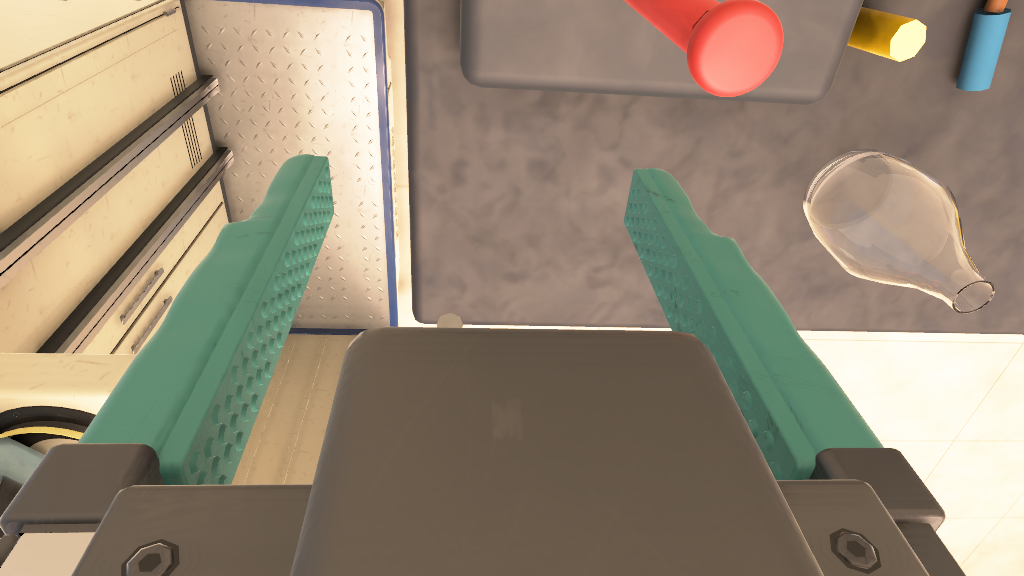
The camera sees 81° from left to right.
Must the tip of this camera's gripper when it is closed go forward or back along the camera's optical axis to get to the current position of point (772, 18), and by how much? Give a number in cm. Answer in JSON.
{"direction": "forward", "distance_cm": 2.1}

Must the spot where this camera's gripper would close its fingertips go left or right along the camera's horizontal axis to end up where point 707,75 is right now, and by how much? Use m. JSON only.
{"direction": "right", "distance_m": 0.071}

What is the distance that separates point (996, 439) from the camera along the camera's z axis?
214.6 cm

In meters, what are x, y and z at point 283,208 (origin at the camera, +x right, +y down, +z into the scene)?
(-0.050, -0.017, 0.131)

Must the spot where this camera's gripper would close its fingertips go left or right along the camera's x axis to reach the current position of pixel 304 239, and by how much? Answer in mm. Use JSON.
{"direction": "left", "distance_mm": 37}

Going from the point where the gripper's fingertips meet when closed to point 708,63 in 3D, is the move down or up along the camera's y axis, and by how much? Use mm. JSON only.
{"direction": "up", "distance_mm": 45}

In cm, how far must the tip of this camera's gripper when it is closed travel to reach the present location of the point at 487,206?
34.0

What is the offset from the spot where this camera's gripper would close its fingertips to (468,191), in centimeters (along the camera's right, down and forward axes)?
(-2.8, -5.2, 32.9)

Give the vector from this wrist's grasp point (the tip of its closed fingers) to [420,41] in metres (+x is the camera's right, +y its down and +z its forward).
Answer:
(-0.057, -0.147, 0.261)

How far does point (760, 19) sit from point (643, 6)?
0.090 m

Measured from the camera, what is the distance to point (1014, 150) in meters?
0.504

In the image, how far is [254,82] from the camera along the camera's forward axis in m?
1.143

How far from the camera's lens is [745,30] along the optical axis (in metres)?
0.189

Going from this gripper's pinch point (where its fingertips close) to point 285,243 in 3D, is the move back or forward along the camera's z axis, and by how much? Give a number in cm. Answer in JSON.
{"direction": "back", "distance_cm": 4.5}

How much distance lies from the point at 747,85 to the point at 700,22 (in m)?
0.026

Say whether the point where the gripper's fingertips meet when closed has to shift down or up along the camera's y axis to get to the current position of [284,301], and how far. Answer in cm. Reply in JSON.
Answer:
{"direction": "down", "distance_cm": 3.0}

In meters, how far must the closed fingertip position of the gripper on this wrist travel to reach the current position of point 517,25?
0.252

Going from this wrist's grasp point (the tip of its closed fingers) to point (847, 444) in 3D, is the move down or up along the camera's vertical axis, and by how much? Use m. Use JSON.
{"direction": "down", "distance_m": 0.049}

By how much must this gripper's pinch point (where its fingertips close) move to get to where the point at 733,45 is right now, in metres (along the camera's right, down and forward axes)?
(0.078, -0.050, 0.025)
